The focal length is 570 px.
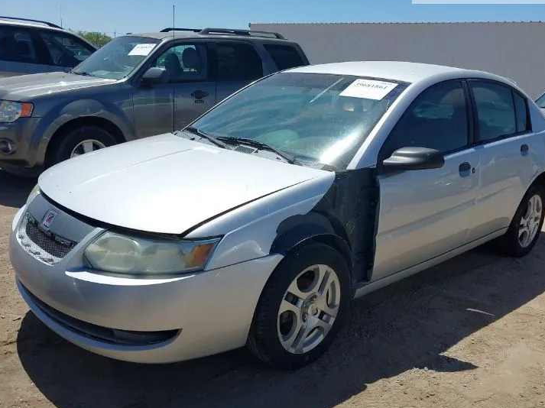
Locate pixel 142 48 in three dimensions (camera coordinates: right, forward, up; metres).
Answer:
(-1.57, 6.89, 1.88)

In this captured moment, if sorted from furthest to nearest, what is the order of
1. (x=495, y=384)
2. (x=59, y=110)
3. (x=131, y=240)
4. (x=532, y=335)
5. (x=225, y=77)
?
1. (x=225, y=77)
2. (x=59, y=110)
3. (x=532, y=335)
4. (x=495, y=384)
5. (x=131, y=240)

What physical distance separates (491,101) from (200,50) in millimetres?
3847

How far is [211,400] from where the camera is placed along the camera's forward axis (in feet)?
9.29

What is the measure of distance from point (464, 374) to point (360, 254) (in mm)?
883

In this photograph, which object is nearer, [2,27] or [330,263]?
[330,263]

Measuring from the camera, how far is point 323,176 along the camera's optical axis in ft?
10.3

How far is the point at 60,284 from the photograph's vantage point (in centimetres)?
269

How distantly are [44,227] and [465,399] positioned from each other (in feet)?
7.75

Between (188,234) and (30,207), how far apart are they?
1.17 m

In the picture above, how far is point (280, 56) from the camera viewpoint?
7.83 meters

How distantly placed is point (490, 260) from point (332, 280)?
2411mm

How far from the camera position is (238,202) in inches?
111

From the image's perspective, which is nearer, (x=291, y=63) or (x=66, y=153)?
(x=66, y=153)

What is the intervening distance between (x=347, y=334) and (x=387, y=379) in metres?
0.49

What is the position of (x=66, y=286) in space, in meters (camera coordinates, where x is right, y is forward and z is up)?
(-0.97, 2.66, -0.38)

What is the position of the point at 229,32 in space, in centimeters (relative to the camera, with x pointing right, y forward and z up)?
(-56, 750, 225)

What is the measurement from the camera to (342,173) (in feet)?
10.6

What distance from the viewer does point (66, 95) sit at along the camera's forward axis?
6.12 meters

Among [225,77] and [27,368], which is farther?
[225,77]

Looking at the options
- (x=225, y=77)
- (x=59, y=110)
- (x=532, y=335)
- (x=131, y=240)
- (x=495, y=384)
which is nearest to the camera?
(x=131, y=240)

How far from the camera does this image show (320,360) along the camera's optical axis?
10.6 feet

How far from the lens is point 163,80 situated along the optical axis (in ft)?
21.9
